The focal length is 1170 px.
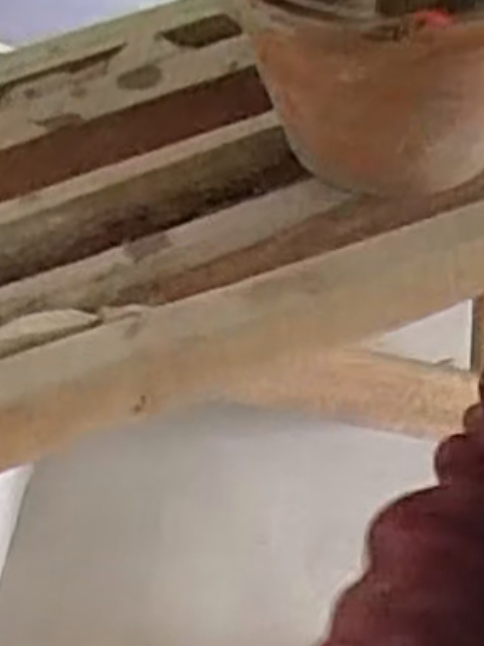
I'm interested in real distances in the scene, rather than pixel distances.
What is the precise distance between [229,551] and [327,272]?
0.91 metres

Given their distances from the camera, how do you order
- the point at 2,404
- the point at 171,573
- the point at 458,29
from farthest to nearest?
the point at 171,573 → the point at 2,404 → the point at 458,29

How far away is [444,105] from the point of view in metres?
0.70

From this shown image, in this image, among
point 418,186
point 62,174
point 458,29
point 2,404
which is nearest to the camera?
point 458,29

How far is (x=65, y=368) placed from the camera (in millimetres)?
714

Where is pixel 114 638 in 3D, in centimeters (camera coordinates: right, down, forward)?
(-16.6, 41.3, 154.1)

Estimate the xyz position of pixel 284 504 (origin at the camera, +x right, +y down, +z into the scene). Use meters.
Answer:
(0.058, 0.247, 1.583)

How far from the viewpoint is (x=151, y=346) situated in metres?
0.73

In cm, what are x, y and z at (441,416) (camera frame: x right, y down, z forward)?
(15.4, 7.2, 89.6)

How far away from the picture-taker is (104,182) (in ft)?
2.72

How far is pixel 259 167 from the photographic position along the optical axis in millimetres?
844

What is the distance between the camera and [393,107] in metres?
0.70

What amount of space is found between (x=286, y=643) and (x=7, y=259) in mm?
914

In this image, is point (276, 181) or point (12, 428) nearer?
point (12, 428)

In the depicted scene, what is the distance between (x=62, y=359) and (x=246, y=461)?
894 millimetres

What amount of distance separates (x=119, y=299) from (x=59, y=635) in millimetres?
877

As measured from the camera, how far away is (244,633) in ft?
5.09

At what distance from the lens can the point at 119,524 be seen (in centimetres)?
157.8

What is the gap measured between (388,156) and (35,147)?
25.8 cm

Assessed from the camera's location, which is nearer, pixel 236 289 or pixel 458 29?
pixel 458 29

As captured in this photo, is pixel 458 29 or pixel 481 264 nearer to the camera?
pixel 458 29

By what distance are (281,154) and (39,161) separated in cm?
17.3

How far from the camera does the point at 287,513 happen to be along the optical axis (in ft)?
5.19
